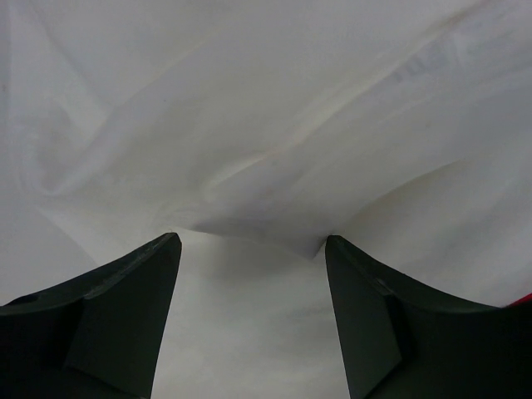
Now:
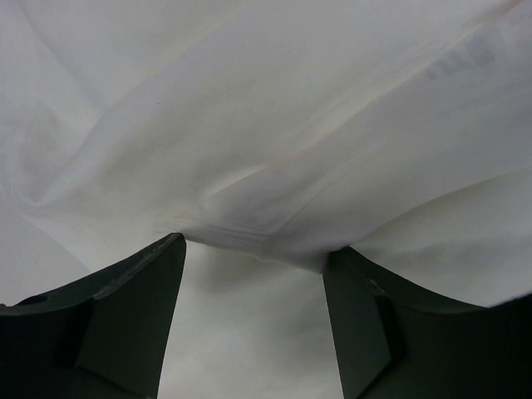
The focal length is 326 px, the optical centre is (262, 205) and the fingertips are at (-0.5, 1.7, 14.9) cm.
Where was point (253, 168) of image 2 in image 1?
[251, 159]
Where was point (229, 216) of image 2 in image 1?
[229, 206]
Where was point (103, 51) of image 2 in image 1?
[114, 56]
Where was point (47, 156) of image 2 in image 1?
[60, 151]
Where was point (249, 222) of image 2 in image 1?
[248, 211]
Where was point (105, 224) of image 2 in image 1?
[112, 214]
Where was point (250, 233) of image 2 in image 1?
[249, 220]
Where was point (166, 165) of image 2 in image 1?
[170, 157]
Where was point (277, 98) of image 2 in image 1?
[268, 94]
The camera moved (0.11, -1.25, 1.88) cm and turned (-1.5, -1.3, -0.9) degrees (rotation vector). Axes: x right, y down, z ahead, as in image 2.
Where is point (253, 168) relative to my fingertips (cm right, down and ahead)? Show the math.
Same point in image 1: (251, 159)
Lens distortion: small
Corrected for the turn = (251, 159) rotated by (1.5, 1.3, 0.9) degrees = (259, 150)
Shift in y = 150 - 168 = -18 px
Pixels from centre = 150 - 205 = -55 px
Depth = (focal length · move down - pixels from centre · move ahead) / shift = (326 · (-1.25) - (-55) · 1.88) / (-18) = (-407.5 - (-103.4)) / (-18) = -304.1 / (-18) = 16.9 cm
Right of the camera = (x - centre x) · depth / focal length = (253 - 262) · 16.9 / 326 = -0.5 cm
Down from the camera = (y - centre y) · depth / focal length = (168 - 205) · 16.9 / 326 = -1.9 cm
From the fingertips = (right, down, depth) - fingertips = (-0.5, -1.9, 16.9) - (-0.5, 1.7, 14.9) = (0.0, -3.6, 2.0) cm
Would closing now pinch that exact spot? no
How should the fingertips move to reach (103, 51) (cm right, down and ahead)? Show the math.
Same point in image 1: (114, 56)
Lens distortion: small
Corrected for the turn = (114, 56) rotated by (1.5, 1.3, 0.9) degrees = (123, 45)
Shift in x = 123 - 103 = 20 px
Pixels from centre = 123 - 262 = -139 px
Depth = (focal length · move right - pixels from centre · move ahead) / shift = (326 · 0.11 - (-139) · 1.88) / 20 = (35.86 - (-261.32)) / 20 = 297.18 / 20 = 14.9 cm
Right of the camera = (x - centre x) · depth / focal length = (103 - 262) · 14.9 / 326 = -7.3 cm
Down from the camera = (y - centre y) · depth / focal length = (51 - 205) · 14.9 / 326 = -7.0 cm
From the fingertips = (right, down, depth) - fingertips = (-7.3, -7.0, 14.9) - (-0.5, 1.7, 14.9) = (-6.8, -8.7, 0.0) cm
Would closing now pinch that exact spot? no
